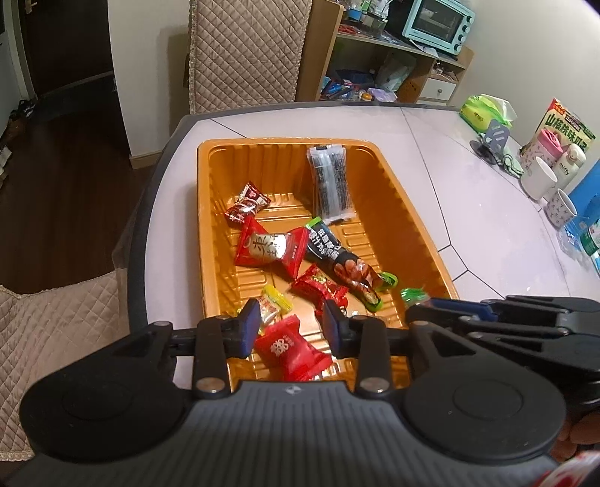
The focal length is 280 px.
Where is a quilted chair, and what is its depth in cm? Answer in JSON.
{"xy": [247, 52], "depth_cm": 84.4}
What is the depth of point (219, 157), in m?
0.283
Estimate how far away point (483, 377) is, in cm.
5.3
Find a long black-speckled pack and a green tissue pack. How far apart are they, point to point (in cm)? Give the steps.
Long black-speckled pack: pixel (330, 183), depth: about 30.7 cm
Green tissue pack: pixel (483, 112), depth: about 58.8 cm
Offset across the image: about 57.2 cm
Depth offset = 58.8 - 30.7 = 28.1 cm
Distance = sqrt(offset across the image^2 + depth offset^2) = sqrt(57.2^2 + 28.1^2) = 63.7 cm
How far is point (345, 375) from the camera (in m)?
0.229
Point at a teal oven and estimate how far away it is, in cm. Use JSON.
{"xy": [435, 22], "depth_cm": 90.6}
